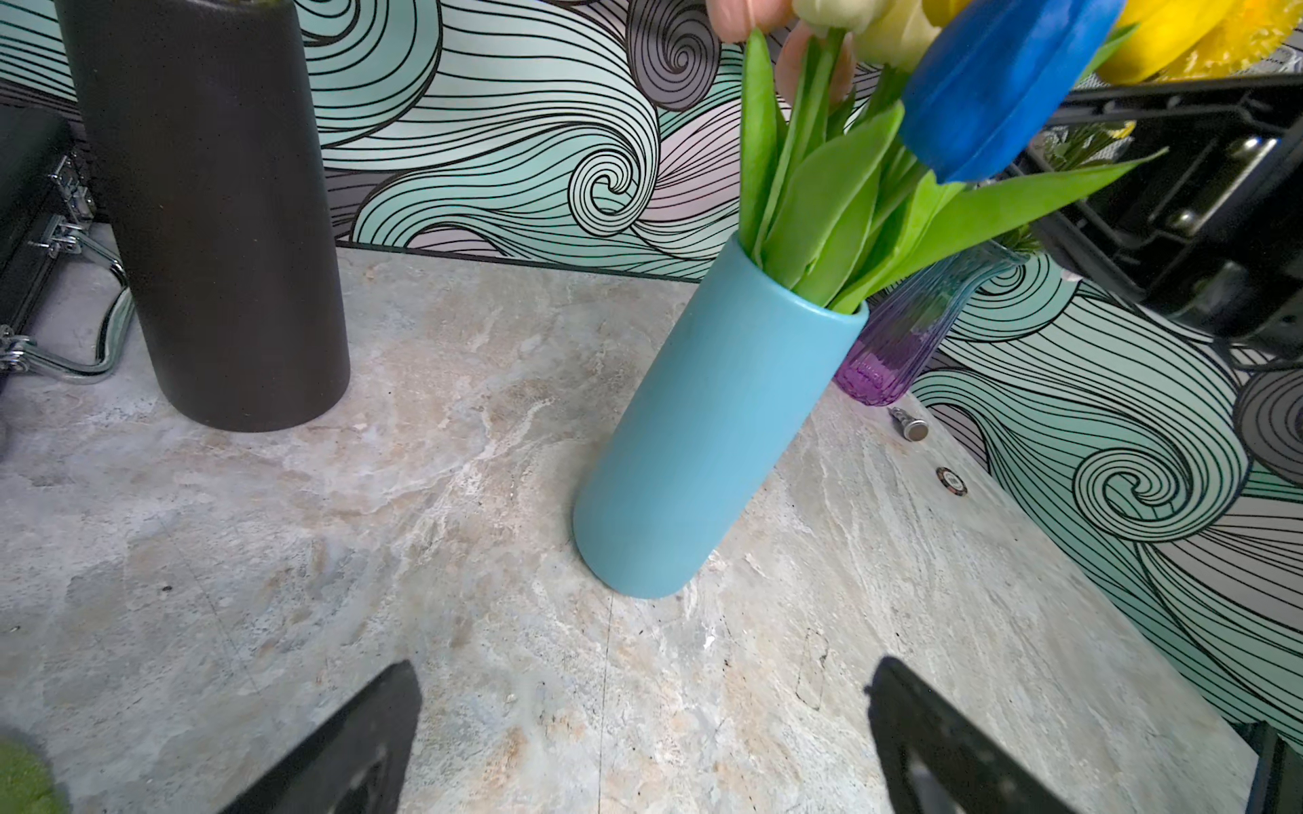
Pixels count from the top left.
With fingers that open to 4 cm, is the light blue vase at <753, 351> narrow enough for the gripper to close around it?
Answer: No
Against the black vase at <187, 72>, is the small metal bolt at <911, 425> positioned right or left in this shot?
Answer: Right
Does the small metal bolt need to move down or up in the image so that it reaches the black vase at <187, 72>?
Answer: Up
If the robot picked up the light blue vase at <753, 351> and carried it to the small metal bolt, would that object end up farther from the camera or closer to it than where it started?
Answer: Farther
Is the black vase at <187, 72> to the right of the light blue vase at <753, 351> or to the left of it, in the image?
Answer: Left
